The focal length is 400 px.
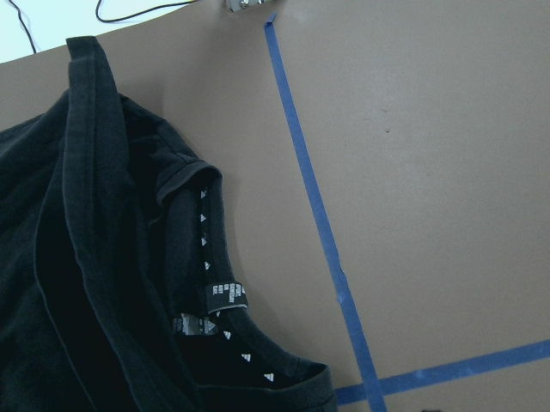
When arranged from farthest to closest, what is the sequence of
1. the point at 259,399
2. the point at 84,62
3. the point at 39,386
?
the point at 84,62, the point at 39,386, the point at 259,399

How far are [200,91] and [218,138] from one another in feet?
0.195

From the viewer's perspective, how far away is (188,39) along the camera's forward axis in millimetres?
414

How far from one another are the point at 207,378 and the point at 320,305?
90 mm

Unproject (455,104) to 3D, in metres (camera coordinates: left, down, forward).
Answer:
(-0.151, -0.085, 0.335)

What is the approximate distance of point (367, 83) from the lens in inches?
14.09

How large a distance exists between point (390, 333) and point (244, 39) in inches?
12.14

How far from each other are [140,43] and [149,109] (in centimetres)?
9.2

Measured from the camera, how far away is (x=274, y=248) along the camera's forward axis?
0.305m

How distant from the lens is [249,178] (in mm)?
335

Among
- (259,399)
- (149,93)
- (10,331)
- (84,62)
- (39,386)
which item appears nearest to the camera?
(259,399)

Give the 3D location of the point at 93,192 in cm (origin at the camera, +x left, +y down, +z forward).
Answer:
(14.2, -0.9, 30.9)

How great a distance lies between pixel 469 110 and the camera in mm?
331

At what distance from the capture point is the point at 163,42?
418mm

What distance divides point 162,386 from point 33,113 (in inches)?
12.41

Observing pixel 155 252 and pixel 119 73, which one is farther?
pixel 119 73

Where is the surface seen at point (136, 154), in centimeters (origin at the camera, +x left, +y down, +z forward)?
(12.6, -4.6, 35.8)

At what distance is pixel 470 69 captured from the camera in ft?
1.142

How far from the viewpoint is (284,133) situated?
0.349m

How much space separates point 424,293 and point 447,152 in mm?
117

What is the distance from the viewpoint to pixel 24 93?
0.421 metres

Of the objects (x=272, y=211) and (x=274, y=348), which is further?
(x=272, y=211)
